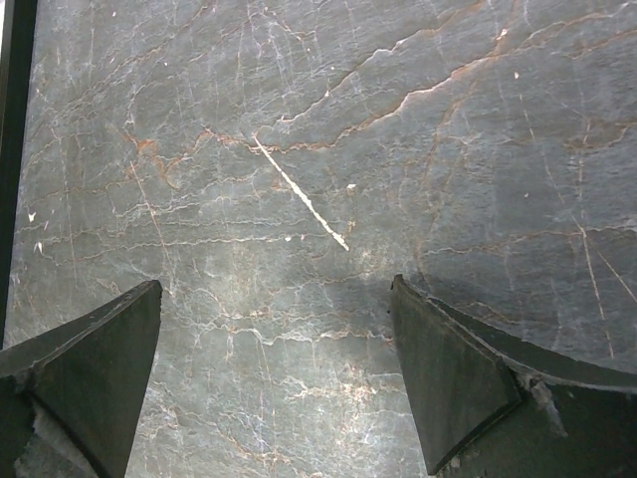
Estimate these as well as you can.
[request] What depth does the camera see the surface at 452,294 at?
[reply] I'd estimate 14.8 centimeters.
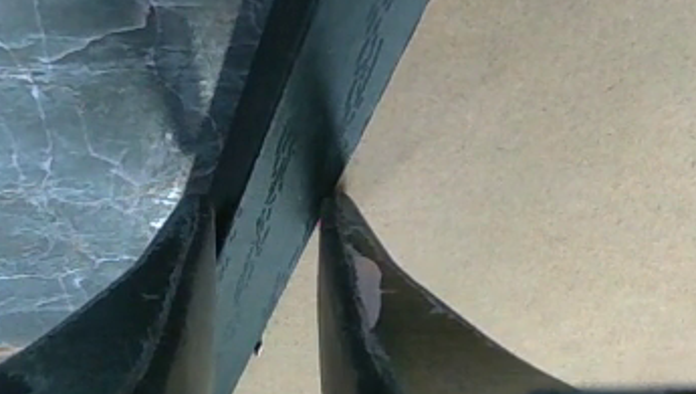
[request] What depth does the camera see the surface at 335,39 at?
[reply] I'd estimate 12.6 centimeters.
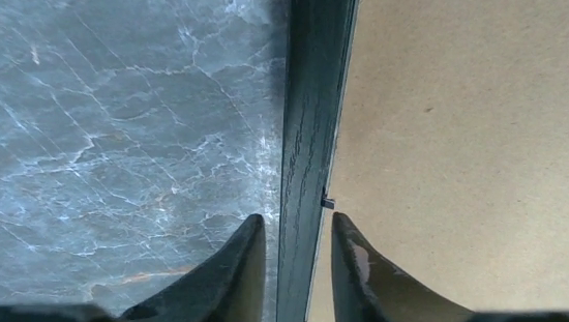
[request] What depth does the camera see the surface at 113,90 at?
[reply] I'd estimate 15.5 centimeters.
